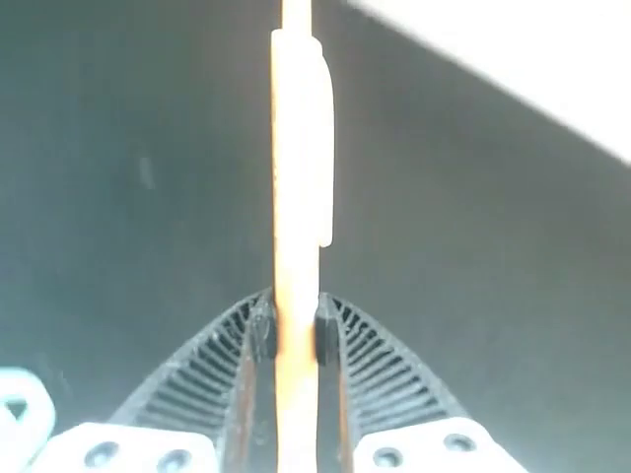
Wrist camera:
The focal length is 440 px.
From the camera's point of view, is pixel x=165, y=80 or pixel x=584, y=161 farther away? Tell me briefly.
=> Of pixel x=584, y=161 and pixel x=165, y=80, the one farther from the camera is pixel x=584, y=161.
From the camera's point of view, is pixel x=436, y=177 or pixel x=189, y=320 farther away? Tell me briefly.
=> Of pixel x=189, y=320 and pixel x=436, y=177, the one farther from the camera is pixel x=436, y=177.
Would you say pixel x=578, y=260 sits under 160 mm away from the camera? (Y/N)
=> N
Calculate the distance from pixel x=165, y=80 to pixel x=76, y=77. Tell me briefly.
=> Pixel x=76, y=77 lies at a distance from pixel x=165, y=80 of about 53 mm.
Given 100 mm, is pixel x=76, y=77 nearer the camera than that? (Y/N)
=> N
Let me know the depth of pixel x=473, y=227. Tell me briefly.
=> Looking through the camera, pixel x=473, y=227 is about 308 mm away.
How far does pixel x=473, y=227 sit from pixel x=189, y=320? Tell me briefly.
=> The distance separating pixel x=189, y=320 and pixel x=473, y=227 is roughly 195 mm.
